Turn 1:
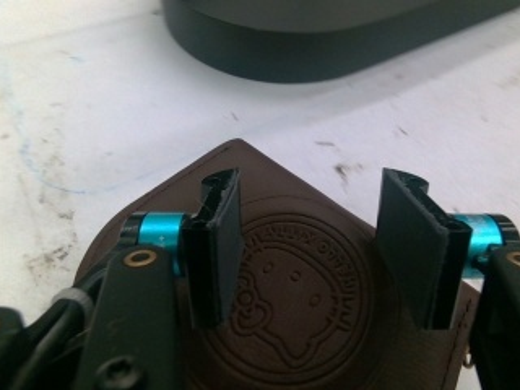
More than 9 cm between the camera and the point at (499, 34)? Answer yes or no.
yes

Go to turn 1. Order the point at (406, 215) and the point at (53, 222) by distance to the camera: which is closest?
the point at (406, 215)

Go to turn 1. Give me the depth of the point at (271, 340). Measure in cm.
8.9 cm

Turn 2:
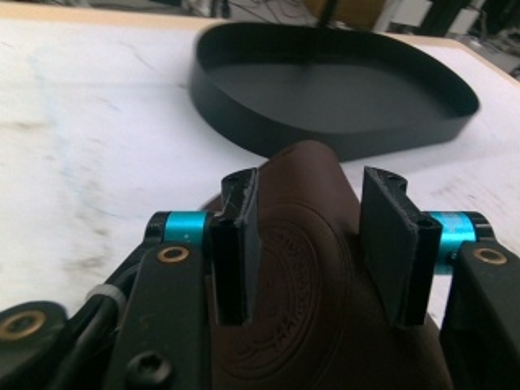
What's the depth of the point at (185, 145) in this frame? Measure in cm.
22.6 cm

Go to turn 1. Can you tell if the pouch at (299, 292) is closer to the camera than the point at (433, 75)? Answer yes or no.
yes

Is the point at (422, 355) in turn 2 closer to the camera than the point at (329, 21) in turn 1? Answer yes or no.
yes

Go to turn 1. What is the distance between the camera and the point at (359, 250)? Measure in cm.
9.9 cm

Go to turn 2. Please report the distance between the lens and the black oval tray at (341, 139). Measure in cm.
23.4 cm

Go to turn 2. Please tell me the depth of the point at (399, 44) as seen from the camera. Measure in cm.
39.3 cm

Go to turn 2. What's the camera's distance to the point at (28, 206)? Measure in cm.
16.8 cm

